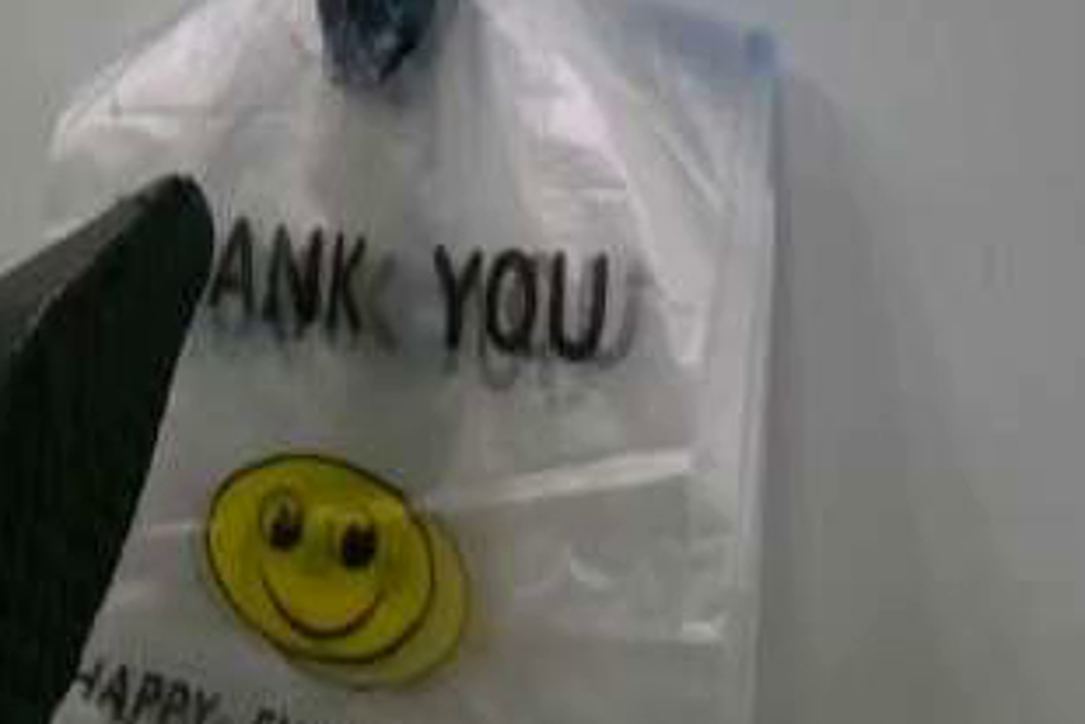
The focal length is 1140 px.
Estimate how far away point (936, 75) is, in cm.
44.3
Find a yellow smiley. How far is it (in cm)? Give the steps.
Pixel: (334, 571)
Edges: (226, 486), (450, 653)
Size in pixels = √((450 − 226)² + (653 − 486)²) = 279 px
True size ≈ 11.4 cm
Depth = focal length × true size ÷ size in pixels = 1140 × 11.4 ÷ 279 = 46.6 cm
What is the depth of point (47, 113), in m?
0.56
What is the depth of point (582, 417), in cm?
40.5
